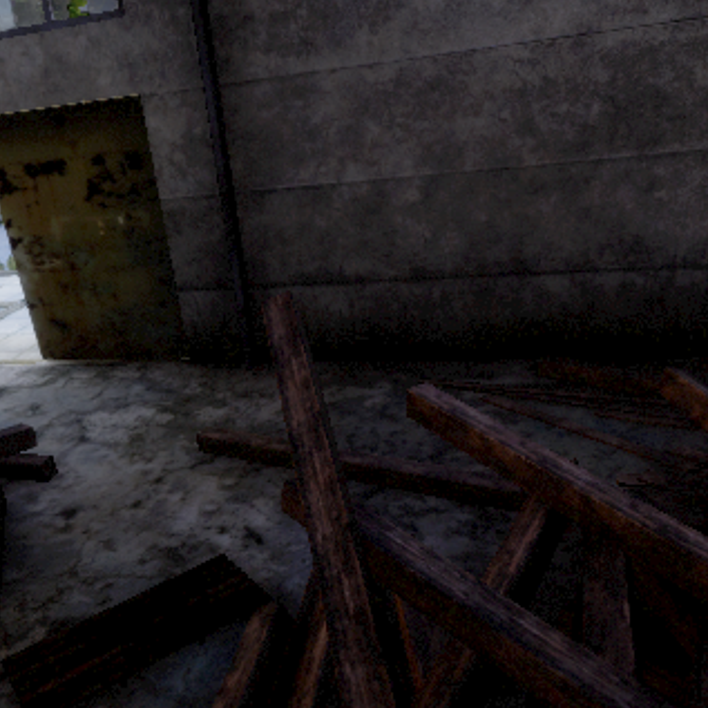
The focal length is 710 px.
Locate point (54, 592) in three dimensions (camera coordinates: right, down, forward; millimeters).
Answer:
(-2674, 2134, 5897)

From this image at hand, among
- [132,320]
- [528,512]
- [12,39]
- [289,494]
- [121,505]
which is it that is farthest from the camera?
[132,320]

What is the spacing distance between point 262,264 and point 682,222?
17.3 ft

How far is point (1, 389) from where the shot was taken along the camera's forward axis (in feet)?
35.1

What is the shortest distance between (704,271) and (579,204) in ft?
5.55

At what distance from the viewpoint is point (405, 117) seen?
9.25 m

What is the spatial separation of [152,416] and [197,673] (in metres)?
4.86

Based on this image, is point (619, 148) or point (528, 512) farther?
point (619, 148)

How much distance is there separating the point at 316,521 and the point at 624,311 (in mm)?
6853

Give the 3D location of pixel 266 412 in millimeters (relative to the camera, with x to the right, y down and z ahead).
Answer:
(-1175, 789, 9150)

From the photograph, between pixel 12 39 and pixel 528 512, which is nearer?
pixel 528 512

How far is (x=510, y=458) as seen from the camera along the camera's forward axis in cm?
515

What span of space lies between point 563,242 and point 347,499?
20.8 ft

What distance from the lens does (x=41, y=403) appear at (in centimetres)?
1005

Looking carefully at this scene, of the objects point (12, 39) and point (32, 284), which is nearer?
point (12, 39)

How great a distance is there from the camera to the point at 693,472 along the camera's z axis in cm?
709

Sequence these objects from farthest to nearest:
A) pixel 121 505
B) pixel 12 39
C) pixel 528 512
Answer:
pixel 12 39, pixel 121 505, pixel 528 512

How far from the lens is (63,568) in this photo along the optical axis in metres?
6.23

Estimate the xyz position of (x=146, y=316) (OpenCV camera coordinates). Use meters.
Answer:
(-3.35, -0.56, 11.13)

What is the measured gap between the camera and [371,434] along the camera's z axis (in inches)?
329

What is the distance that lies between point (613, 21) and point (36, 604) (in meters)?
8.42

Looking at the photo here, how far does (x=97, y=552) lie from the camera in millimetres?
6435

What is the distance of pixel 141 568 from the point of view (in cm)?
617
